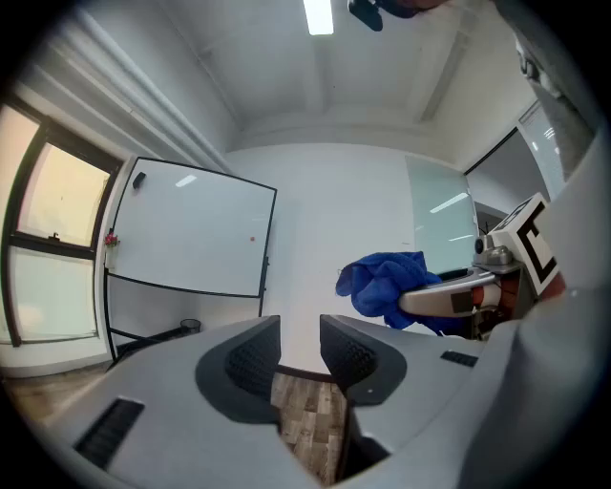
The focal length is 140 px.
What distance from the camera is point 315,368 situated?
3.692ft

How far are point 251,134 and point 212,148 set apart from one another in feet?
3.983

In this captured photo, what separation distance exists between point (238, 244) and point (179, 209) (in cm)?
51.0

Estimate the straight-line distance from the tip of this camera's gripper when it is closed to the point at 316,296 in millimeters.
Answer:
1222

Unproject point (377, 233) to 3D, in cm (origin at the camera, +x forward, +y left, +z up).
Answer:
(126.0, -68.5, 10.4)

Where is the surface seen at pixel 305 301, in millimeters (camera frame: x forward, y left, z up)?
(1263, -15, -519)

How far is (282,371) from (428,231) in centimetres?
202.9

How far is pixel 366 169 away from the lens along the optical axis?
4.555 ft

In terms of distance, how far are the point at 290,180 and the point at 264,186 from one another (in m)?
0.466

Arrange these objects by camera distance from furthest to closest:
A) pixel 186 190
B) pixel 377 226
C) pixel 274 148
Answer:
pixel 274 148
pixel 377 226
pixel 186 190

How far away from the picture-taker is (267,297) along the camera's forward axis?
4.341 feet

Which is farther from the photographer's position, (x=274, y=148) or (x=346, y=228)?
(x=274, y=148)

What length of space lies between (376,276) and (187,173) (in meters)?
1.317

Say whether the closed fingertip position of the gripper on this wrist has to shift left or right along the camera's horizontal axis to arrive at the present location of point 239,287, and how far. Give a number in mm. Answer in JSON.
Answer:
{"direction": "left", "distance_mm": 495}

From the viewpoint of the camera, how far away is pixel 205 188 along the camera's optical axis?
36.07 inches

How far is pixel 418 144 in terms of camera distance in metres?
1.403

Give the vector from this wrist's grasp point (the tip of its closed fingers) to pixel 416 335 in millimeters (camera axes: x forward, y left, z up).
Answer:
(-50, -54, 3)

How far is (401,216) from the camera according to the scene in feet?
4.094

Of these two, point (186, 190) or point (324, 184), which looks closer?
point (186, 190)

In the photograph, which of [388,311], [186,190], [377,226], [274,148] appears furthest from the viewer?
[274,148]

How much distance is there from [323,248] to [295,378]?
1332 millimetres

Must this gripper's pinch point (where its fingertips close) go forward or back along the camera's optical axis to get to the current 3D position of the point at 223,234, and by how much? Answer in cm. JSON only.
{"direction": "forward", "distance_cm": 86.4}

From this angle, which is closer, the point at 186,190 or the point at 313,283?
the point at 186,190

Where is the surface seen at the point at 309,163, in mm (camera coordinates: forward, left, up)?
(1514, -63, 923)

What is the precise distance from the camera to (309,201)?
1426mm

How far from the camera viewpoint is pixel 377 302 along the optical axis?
12.9cm

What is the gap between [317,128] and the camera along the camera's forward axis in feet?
5.628
